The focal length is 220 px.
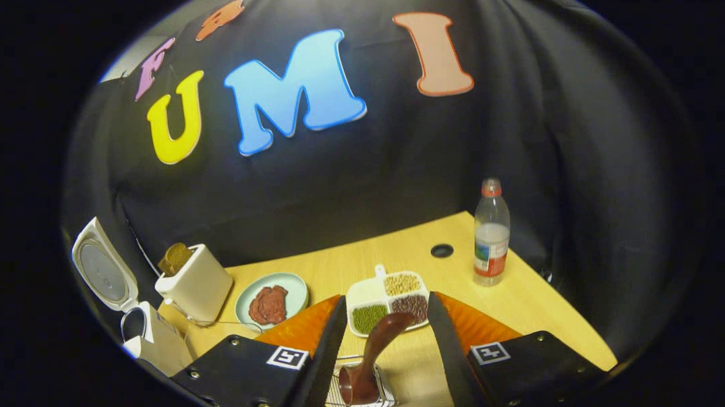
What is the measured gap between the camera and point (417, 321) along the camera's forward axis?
0.296m

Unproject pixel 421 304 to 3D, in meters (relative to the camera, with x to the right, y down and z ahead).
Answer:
(0.100, 0.201, 0.328)

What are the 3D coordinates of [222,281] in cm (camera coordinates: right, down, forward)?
(-41.2, 24.8, 48.6)

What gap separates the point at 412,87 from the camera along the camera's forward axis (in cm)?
40.0

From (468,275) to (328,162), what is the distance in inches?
16.03

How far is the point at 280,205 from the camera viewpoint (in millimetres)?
526

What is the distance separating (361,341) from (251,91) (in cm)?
64.4

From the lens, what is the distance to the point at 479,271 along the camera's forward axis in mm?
317

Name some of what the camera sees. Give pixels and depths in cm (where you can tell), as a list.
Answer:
- white rice cooker (152, 343)
- pale wooden table (543, 310): 21.8 cm
- wire-mesh chopstick holder (386, 393)
- red cap (491, 190): 25.8 cm
- dark brown wooden spoon (373, 356)
- cream toaster (195, 288)

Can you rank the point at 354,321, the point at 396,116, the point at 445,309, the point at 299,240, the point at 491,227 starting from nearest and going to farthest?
1. the point at 445,309
2. the point at 491,227
3. the point at 354,321
4. the point at 396,116
5. the point at 299,240

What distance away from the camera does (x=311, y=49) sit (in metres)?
0.367

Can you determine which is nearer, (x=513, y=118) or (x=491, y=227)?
(x=491, y=227)

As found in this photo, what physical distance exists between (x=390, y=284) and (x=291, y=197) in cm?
32.6

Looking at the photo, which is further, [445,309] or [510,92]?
[510,92]

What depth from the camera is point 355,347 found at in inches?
11.30

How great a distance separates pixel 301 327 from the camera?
0.313 feet

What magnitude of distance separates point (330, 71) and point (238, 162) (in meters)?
0.334

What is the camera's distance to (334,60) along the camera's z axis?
378mm
